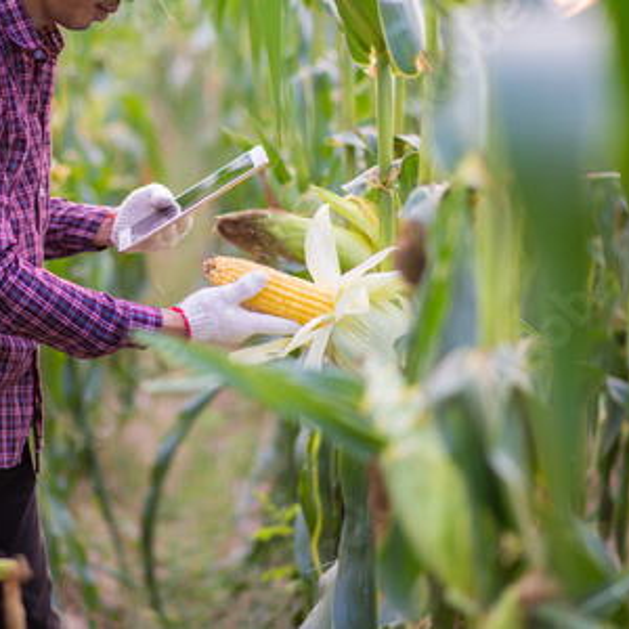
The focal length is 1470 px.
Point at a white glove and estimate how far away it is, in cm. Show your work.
Location: (229, 313)
Opposite edges: (179, 309), (298, 323)
Apparent size = sqrt((298 - 179)^2 + (323 - 309)^2) = 120 px
Actual size: about 16.6 cm
Distance = focal length * actual size / apparent size = 1470 * 16.6 / 120 = 203.4 cm
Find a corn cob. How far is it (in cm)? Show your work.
Location: (275, 290)
Opposite edges: (204, 265), (332, 311)
Apparent size = sqrt((332 - 204)^2 + (311 - 265)^2) = 136 px
Actual size: about 18.3 cm
Distance = focal length * actual size / apparent size = 1470 * 18.3 / 136 = 197.8 cm
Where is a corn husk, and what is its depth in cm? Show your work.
Location: (284, 237)
Opposite edges: (217, 225), (374, 252)
Apparent size = sqrt((374 - 217)^2 + (252 - 225)^2) = 159 px
Actual size: about 22.3 cm
Distance = focal length * actual size / apparent size = 1470 * 22.3 / 159 = 206.2 cm
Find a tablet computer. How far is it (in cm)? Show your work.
Location: (193, 198)
Opposite edges: (118, 246), (265, 154)
Apparent size = sqrt((265 - 118)^2 + (246 - 154)^2) = 173 px
Actual size: about 25.9 cm
Distance = focal length * actual size / apparent size = 1470 * 25.9 / 173 = 220.1 cm
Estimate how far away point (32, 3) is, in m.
2.088
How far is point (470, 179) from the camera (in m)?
1.306
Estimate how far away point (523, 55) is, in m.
1.274
